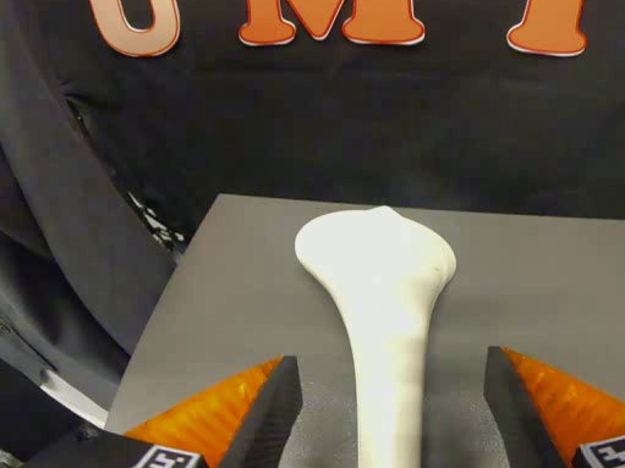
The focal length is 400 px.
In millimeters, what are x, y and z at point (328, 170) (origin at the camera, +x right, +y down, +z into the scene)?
(39, -188, 1028)

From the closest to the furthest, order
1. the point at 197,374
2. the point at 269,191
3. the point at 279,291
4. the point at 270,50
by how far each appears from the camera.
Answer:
1. the point at 197,374
2. the point at 279,291
3. the point at 270,50
4. the point at 269,191

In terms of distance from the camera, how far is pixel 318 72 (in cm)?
79.9

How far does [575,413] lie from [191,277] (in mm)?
310

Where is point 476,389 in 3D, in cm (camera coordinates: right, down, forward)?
(10.5, 12.5, 23.9)

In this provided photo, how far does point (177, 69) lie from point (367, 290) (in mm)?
877

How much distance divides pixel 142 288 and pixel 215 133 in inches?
31.62

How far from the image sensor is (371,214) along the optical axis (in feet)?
1.132

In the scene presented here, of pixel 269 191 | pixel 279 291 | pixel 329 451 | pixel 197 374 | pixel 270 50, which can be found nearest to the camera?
pixel 329 451

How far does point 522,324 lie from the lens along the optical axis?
10.53 inches

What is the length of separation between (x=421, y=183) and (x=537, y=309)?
0.751 metres

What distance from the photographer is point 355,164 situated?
0.988 metres

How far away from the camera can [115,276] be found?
287 mm

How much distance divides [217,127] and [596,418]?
105.5 centimetres

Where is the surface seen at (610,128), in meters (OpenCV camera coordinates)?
(0.673, -0.270, 0.700)

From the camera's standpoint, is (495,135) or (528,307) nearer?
(528,307)

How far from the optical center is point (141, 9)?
0.747m

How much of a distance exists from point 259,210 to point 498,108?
2.101ft

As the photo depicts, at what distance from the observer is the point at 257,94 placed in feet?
2.911

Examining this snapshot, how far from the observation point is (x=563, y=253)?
309 mm

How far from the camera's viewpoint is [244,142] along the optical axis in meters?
1.025

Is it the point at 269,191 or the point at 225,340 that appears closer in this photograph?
the point at 225,340

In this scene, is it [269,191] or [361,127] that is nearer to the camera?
[361,127]
